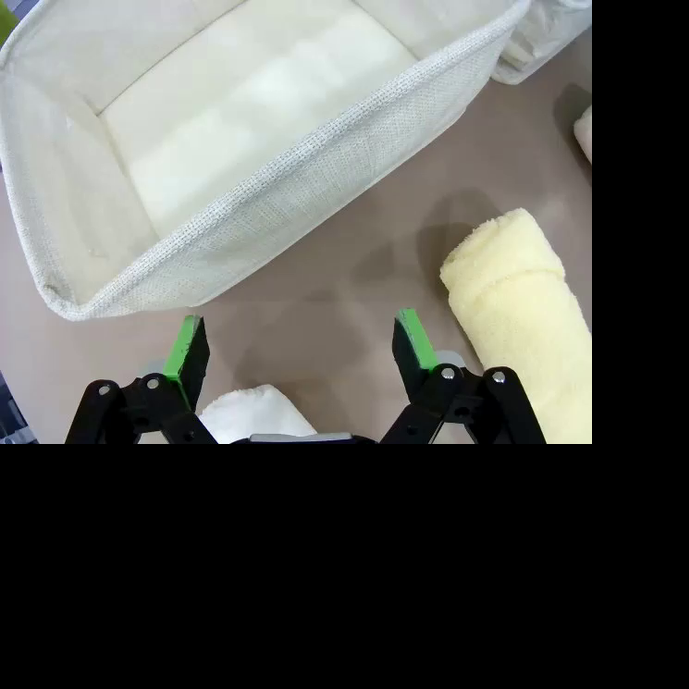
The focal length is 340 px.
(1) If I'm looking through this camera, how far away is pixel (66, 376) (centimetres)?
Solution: 25.6
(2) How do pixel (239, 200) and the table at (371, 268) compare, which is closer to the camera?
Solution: pixel (239, 200)
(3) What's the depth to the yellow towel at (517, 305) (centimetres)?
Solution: 15.4
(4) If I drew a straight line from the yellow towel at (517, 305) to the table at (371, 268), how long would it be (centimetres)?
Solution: 10.7
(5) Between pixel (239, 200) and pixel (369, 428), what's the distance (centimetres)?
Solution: 21.1
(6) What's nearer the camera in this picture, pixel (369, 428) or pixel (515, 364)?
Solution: pixel (515, 364)
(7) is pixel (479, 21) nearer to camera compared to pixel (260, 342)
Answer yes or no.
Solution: Yes
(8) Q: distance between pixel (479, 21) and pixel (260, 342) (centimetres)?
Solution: 26.4
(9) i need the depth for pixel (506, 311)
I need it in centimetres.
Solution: 15.8
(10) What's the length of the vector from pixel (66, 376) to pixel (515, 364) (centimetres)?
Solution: 38.2
